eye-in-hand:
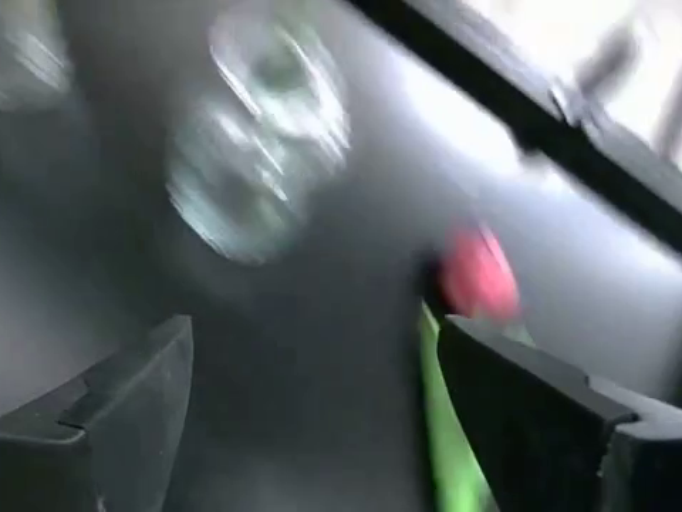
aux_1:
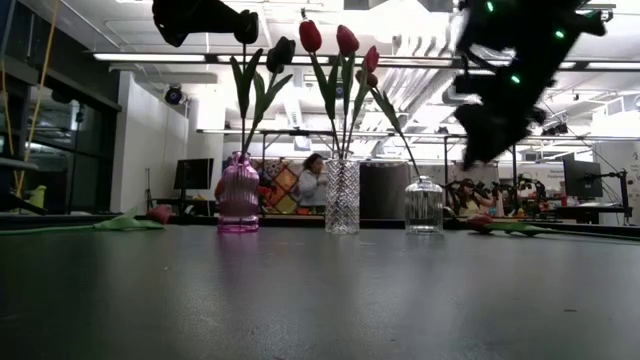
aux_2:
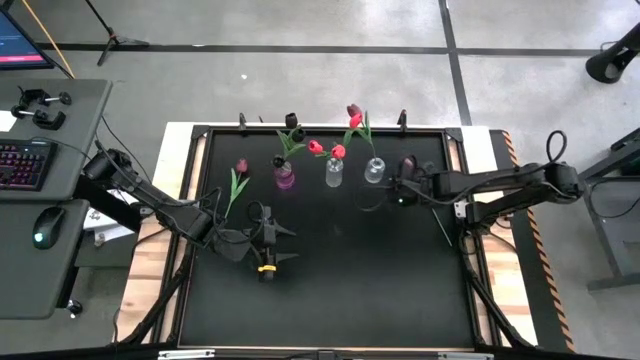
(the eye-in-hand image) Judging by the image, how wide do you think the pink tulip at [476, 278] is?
0.036 m
